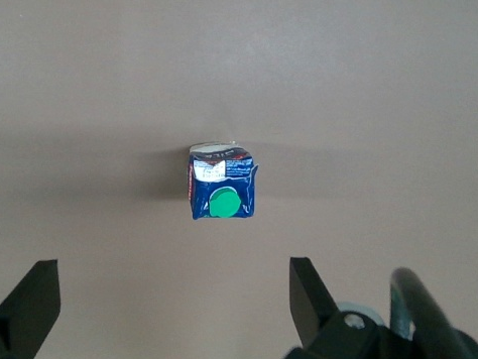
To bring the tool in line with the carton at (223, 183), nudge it right.
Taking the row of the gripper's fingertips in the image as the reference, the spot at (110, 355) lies below it.
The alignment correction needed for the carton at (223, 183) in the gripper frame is 1.5 inches to the right and 1.3 inches down.
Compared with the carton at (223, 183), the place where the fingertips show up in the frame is lower.
